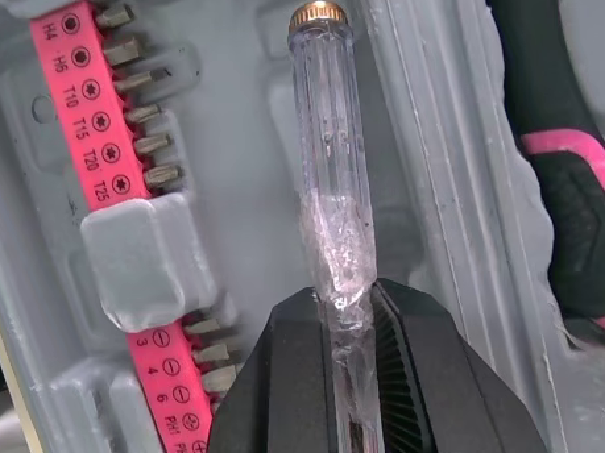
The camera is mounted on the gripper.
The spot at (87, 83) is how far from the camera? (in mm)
About 123 mm
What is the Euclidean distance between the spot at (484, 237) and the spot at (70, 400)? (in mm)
About 115 mm
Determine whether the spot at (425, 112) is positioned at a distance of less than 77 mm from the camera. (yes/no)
No
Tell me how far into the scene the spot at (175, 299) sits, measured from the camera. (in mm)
About 124 mm
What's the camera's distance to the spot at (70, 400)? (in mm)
About 138 mm
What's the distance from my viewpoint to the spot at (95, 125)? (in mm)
About 124 mm
